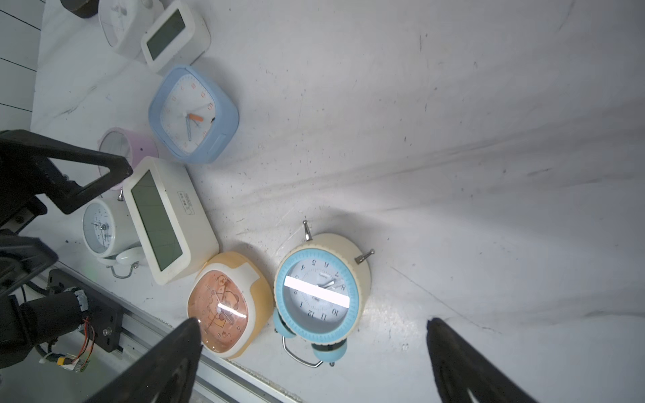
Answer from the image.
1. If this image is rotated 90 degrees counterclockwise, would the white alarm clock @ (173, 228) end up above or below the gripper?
below
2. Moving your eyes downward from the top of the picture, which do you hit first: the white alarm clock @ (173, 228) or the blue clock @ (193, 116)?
the blue clock
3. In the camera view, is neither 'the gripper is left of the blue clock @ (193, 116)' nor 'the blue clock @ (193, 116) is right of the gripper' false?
no
